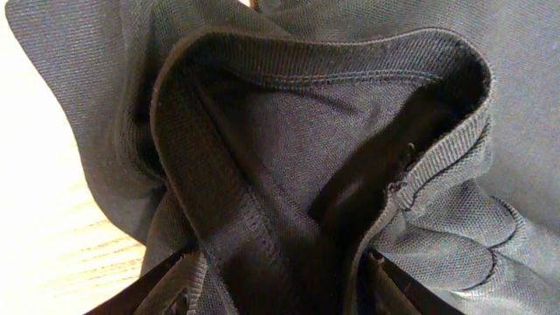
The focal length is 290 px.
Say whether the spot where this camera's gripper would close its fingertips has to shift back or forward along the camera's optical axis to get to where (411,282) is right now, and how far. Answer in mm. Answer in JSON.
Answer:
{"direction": "back", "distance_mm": 27}

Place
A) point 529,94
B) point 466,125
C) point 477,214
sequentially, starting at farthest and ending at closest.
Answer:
point 529,94 → point 477,214 → point 466,125

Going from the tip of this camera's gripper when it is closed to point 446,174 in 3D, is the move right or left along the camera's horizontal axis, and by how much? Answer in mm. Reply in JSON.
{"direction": "right", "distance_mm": 60}

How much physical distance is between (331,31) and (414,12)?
1.50 inches

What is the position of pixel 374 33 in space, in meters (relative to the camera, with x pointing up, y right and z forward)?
(0.053, 0.040, 0.121)

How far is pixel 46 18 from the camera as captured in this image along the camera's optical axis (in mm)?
114

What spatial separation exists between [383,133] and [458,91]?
0.030m

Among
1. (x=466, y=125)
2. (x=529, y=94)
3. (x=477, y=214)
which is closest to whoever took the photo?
(x=466, y=125)

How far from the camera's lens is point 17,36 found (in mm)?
116

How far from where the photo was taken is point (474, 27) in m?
0.124

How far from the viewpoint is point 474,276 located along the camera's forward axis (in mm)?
117

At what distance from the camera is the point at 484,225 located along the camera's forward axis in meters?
0.115

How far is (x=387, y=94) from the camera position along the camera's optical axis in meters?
0.112

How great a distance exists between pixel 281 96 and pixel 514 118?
0.383ft

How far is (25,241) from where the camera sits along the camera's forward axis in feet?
0.476

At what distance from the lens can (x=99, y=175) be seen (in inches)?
5.32

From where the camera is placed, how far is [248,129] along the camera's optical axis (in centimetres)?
11.3

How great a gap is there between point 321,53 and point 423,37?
34mm

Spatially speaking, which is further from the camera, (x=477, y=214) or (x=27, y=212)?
(x=27, y=212)

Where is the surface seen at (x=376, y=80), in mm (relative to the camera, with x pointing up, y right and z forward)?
(30, 37, 109)

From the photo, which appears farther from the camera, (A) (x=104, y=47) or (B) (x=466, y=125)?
(A) (x=104, y=47)

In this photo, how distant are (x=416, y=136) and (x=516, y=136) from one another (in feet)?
0.232

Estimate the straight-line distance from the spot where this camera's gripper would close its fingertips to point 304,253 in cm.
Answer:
1.2

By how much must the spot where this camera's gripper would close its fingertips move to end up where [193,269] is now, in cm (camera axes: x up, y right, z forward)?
(0.0, -2.6, -0.8)

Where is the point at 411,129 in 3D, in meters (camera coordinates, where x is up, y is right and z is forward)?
(0.012, 0.052, 0.112)

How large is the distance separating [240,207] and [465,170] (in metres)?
0.081
